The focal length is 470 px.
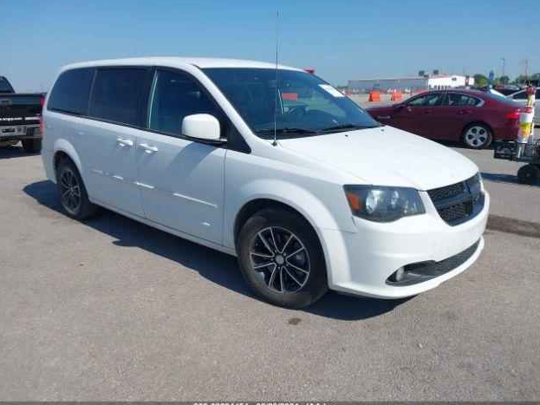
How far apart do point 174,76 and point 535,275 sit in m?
3.67

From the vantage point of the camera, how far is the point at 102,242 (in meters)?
5.12

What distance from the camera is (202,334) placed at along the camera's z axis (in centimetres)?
327

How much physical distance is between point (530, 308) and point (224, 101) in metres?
2.86

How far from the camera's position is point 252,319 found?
11.4ft

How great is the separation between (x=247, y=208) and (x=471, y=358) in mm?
1848

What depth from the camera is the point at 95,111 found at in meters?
5.19

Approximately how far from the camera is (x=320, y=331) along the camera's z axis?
3.31 meters

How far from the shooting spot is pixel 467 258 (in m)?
3.60

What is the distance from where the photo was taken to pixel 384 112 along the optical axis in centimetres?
1287

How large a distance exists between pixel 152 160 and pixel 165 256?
0.98 meters

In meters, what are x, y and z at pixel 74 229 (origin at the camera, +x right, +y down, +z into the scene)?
(-2.30, 0.32, 5.58)

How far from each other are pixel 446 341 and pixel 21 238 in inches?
179

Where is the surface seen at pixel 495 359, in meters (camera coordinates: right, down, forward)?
(1.41, 0.98, 2.96)

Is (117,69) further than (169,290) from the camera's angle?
Yes

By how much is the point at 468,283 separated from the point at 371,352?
1442 mm

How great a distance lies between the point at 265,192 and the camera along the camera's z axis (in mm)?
3455

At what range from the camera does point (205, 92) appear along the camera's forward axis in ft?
13.0

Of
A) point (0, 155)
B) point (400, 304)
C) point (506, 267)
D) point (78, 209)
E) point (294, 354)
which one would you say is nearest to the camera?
point (294, 354)

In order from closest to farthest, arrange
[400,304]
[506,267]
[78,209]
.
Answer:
[400,304], [506,267], [78,209]

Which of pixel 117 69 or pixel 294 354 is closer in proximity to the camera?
pixel 294 354

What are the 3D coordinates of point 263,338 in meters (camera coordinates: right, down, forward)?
(-0.04, 0.92, 3.22)

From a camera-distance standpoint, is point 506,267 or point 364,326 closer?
point 364,326
